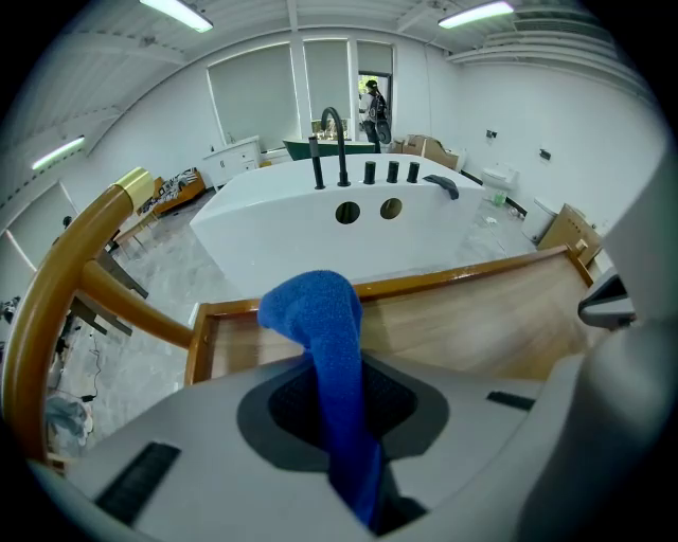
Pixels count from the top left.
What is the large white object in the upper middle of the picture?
It is a white bathtub.
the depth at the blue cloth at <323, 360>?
about 7.3 centimetres
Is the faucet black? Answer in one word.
Yes
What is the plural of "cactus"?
Cacti or cactuses
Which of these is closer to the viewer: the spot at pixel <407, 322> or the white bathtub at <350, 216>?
the spot at pixel <407, 322>
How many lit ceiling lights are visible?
Three lights
